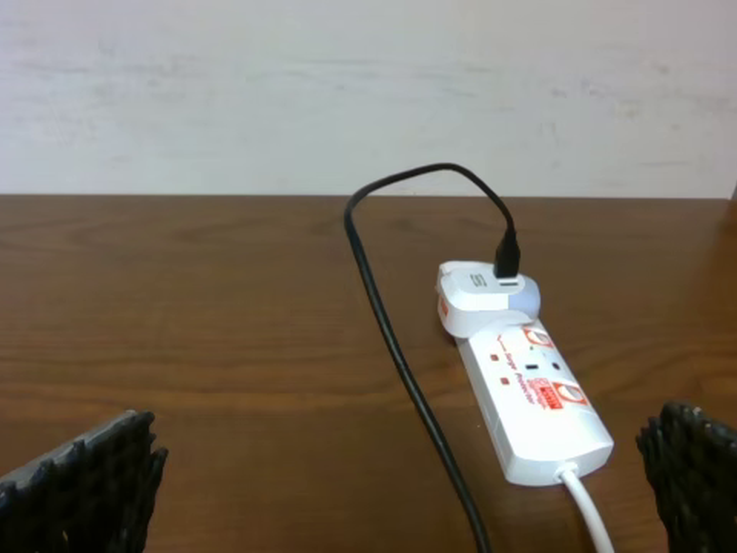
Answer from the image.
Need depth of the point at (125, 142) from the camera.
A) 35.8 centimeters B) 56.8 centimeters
B) 56.8 centimeters
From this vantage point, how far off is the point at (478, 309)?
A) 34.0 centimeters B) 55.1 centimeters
A) 34.0 centimeters
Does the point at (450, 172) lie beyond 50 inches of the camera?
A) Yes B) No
B) No
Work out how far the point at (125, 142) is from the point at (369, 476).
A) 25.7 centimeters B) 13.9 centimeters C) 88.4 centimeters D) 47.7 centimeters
D) 47.7 centimeters
